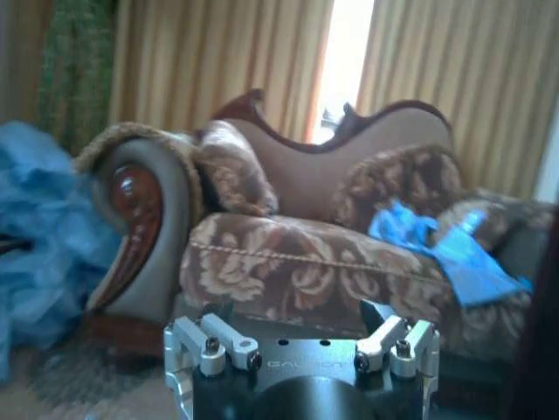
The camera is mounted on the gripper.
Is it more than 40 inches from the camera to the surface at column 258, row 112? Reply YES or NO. YES
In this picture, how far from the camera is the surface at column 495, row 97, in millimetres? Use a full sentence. The surface at column 495, row 97 is at a depth of 2624 millimetres.
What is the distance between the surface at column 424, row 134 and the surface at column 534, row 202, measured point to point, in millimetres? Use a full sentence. The Euclidean distance from the surface at column 424, row 134 to the surface at column 534, row 202 measures 730 millimetres.
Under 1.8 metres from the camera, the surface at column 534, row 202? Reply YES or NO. YES
